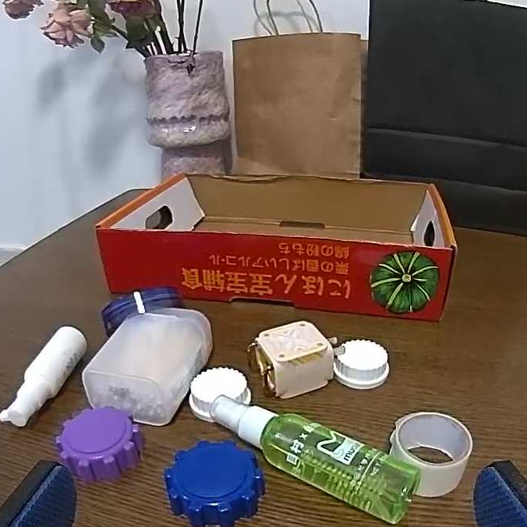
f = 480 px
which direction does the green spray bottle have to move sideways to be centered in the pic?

left

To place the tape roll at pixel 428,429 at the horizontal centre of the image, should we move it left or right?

left

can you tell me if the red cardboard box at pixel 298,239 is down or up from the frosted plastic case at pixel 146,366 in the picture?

up

